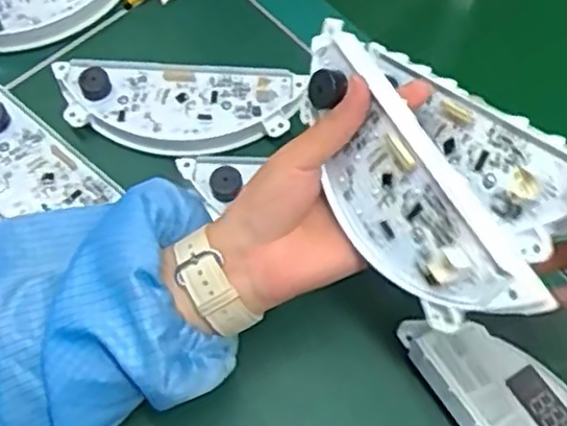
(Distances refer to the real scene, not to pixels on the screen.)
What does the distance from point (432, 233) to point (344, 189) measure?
0.198 feet

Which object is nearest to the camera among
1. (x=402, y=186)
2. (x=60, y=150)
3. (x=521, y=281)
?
(x=521, y=281)

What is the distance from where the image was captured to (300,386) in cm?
43.8

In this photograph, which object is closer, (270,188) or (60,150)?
(270,188)

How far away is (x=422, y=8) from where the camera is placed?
42.36 inches

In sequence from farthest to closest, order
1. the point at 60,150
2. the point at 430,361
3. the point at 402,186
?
the point at 60,150
the point at 430,361
the point at 402,186

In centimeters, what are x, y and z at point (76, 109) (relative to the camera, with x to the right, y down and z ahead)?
(-14.4, -7.3, 50.7)

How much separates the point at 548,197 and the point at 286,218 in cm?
12.9

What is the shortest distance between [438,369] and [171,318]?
15.7cm

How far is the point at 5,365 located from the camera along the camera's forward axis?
38.3 centimetres

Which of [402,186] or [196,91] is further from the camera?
[196,91]

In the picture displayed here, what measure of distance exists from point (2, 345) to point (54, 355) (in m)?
0.033

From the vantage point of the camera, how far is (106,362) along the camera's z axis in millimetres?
382

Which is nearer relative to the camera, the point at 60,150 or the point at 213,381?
the point at 213,381

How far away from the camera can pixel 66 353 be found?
1.227 ft

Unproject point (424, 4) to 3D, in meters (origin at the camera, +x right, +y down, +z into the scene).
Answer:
(0.210, -0.310, 1.069)

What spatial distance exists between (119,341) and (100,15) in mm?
297

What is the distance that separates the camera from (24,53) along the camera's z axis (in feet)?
1.789

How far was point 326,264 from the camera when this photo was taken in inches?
14.97

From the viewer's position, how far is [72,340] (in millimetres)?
371

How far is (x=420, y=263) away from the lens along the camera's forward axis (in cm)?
34.3

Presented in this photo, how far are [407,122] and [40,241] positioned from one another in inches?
8.90

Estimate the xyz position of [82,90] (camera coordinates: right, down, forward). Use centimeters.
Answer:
(-13.9, -8.5, 50.4)
